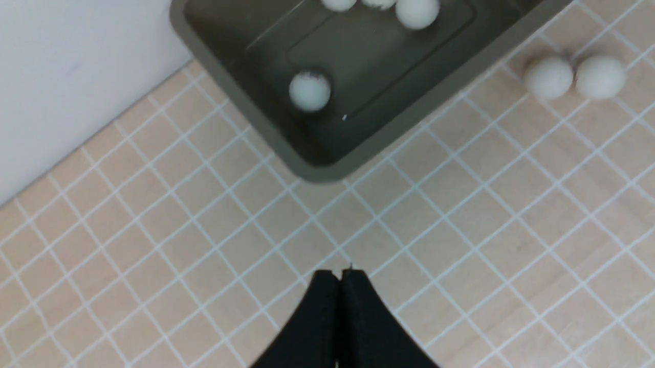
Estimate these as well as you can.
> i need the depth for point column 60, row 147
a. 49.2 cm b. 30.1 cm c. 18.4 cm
a
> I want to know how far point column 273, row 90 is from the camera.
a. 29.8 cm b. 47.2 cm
b
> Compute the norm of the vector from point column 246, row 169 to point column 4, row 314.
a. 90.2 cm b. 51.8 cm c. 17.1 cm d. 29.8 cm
d
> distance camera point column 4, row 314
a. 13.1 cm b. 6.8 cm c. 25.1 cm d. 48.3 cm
d
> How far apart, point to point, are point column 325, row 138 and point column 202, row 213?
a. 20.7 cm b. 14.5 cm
b
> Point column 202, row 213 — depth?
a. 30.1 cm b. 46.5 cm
b
